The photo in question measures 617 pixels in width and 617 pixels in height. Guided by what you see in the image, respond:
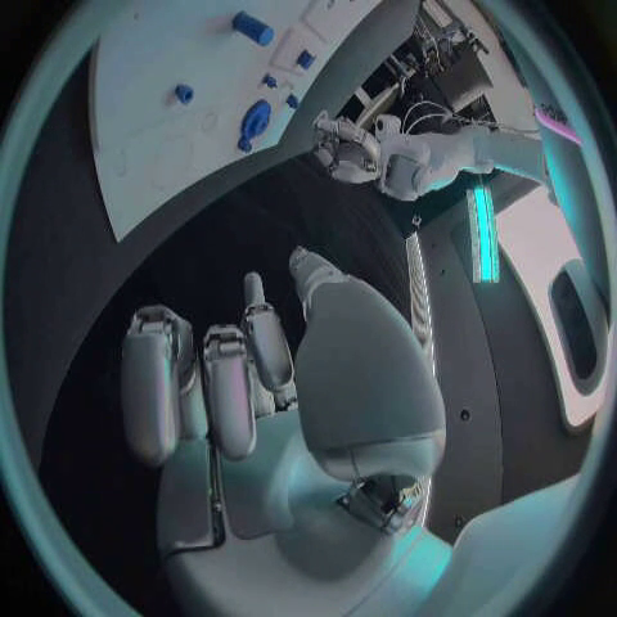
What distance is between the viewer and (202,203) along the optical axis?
302 millimetres

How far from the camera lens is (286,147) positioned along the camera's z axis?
0.458 metres

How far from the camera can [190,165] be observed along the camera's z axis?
0.606ft

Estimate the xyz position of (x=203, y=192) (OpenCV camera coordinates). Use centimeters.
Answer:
(-19.6, -18.4, 28.0)

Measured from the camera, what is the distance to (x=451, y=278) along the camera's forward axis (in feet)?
5.458

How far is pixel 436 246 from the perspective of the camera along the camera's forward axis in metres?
2.155

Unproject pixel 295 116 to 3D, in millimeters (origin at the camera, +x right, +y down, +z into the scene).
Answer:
(-21, -389, 336)

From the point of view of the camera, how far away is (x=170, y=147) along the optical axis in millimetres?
131

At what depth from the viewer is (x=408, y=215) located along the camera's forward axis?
107.25 inches

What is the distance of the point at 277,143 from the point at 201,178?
252 mm

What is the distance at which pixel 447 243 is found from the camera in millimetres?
1955

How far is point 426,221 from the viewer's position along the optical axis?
2.628 meters

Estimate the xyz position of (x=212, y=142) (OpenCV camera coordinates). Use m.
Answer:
(-0.132, -0.195, 0.189)
